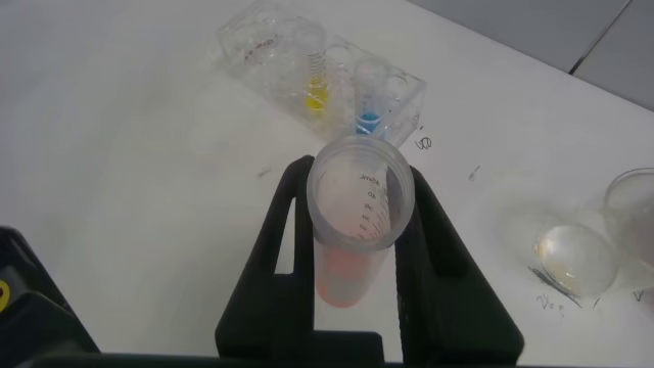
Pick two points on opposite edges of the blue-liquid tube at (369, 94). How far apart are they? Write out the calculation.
Real size ≈ 2.5 cm
Edges: (355, 94), (384, 96)
Size in pixels = √((384 − 355)² + (96 − 94)²) = 29 px
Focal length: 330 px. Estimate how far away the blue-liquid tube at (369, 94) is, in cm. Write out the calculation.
Depth = focal length × real size / size in pixels = 330 × 2.5 / 29 = 28.4 cm
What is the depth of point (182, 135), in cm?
42.0
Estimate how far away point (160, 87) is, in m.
0.461
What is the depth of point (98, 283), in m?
0.344
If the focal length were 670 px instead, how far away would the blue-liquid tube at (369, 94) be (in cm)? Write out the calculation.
Depth = focal length × real size / size in pixels = 670 × 2.5 / 29 = 57.8 cm
